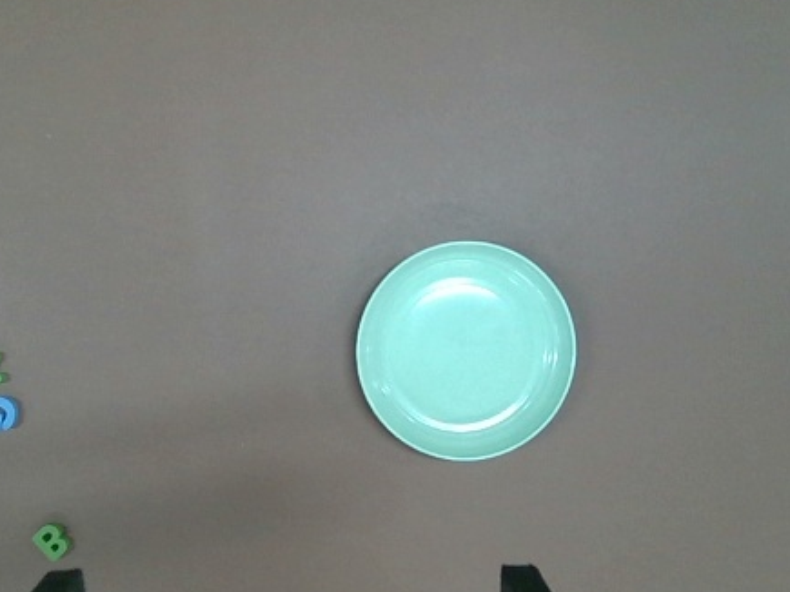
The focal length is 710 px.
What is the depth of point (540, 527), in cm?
66.1
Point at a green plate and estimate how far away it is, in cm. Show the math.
Position in the image: (465, 353)
Endpoints: (355, 351), (576, 351)
Apparent span = 576 − 355 = 221 px
Real span ≈ 20.1 cm
Distance from the camera = focal length × real span ÷ apparent span = 710 × 20.1 ÷ 221 = 64.6 cm
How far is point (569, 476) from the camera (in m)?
0.659
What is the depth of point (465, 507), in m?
0.660
